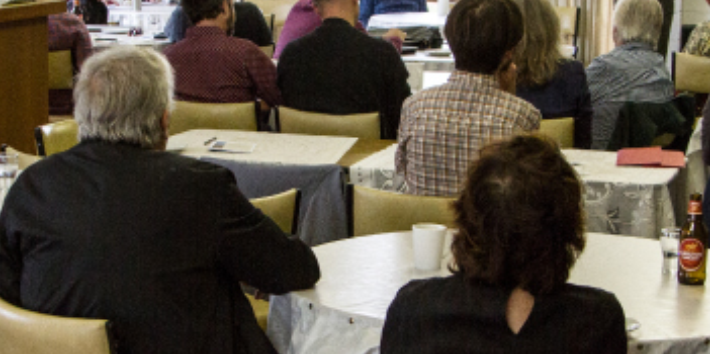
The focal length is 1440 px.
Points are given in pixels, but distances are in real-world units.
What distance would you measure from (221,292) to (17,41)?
13.5 feet

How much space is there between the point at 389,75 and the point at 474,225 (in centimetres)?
309

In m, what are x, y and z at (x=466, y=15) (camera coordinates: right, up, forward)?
(0.31, 0.45, 4.03)

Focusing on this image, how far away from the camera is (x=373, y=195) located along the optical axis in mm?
3709

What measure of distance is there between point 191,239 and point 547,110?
2.57 metres

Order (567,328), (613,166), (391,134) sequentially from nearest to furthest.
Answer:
(567,328)
(613,166)
(391,134)

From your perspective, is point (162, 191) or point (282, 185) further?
point (282, 185)

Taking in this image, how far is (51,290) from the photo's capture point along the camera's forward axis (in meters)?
2.83

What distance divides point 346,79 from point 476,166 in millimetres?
3001

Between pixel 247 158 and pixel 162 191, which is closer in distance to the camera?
pixel 162 191

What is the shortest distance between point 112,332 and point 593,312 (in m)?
0.89

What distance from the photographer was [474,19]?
3990 millimetres

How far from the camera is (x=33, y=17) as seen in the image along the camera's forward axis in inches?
268

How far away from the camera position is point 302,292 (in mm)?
3062

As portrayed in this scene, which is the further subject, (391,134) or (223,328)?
(391,134)

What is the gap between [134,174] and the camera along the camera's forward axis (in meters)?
2.80

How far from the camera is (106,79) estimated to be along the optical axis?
290 cm

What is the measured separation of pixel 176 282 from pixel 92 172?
0.27 m

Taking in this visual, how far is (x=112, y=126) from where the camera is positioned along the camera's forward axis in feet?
9.50

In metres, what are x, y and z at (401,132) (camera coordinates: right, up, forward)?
(0.13, 0.13, 4.18)

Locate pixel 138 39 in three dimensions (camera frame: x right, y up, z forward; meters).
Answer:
(-1.17, 0.75, 7.78)

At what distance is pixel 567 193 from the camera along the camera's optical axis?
2468 mm

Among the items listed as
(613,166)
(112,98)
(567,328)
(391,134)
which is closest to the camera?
(567,328)
